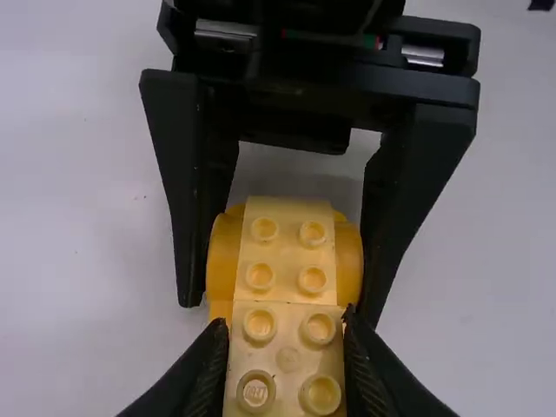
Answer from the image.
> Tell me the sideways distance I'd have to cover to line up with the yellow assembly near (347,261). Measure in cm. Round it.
2 right
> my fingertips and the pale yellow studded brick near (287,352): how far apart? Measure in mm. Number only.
5
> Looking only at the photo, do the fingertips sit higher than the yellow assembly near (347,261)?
no
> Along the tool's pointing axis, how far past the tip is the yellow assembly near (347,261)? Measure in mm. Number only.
22
